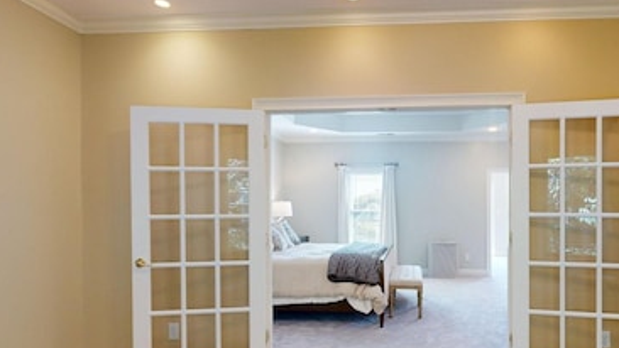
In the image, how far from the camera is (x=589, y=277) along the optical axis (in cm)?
260

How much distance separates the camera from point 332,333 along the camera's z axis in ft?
14.0

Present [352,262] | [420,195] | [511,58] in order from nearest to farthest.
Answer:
[511,58] → [352,262] → [420,195]

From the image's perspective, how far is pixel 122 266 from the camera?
351 cm

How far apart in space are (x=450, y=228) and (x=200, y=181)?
5514 mm

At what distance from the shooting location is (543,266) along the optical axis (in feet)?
8.87

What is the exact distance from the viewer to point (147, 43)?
11.7ft

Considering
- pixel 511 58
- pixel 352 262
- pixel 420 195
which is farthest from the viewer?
pixel 420 195

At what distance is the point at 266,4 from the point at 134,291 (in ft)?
7.29

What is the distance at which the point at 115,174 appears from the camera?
3.57 metres

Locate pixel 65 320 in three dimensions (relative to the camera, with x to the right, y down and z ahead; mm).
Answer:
(-1759, 1103, 3444)

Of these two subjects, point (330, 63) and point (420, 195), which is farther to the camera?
point (420, 195)

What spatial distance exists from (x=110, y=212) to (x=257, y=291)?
131 centimetres

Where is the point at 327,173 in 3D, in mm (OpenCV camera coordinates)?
(406, 6, 8282)

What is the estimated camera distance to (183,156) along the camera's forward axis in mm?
3275

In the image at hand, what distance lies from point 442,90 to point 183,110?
186 centimetres

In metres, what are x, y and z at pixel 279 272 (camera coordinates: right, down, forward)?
(-0.29, 1.11, 4.77)

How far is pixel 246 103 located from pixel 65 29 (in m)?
1.41

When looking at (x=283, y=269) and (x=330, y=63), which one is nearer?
(x=330, y=63)

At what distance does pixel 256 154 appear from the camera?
3248mm

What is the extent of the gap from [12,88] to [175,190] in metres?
1.13

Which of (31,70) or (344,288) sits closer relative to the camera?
(31,70)

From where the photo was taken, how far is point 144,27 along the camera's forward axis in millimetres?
3566
